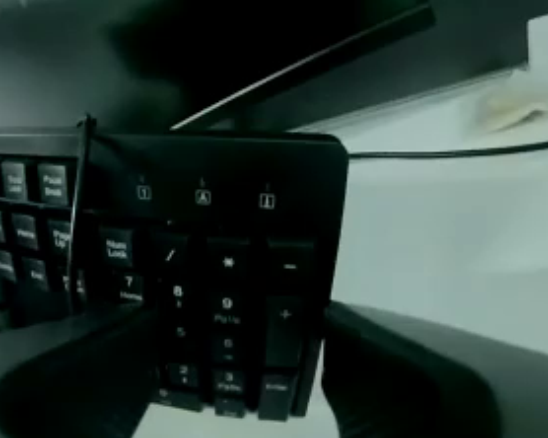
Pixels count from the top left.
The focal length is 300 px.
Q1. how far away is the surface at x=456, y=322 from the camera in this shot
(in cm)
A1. 16.2 cm

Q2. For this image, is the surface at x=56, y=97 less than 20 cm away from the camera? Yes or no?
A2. no

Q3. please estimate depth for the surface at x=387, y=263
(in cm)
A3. 20.8 cm

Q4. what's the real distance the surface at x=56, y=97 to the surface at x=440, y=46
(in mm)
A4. 432 mm

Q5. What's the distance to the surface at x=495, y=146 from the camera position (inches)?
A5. 8.1 in

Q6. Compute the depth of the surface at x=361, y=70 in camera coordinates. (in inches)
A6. 11.6 in

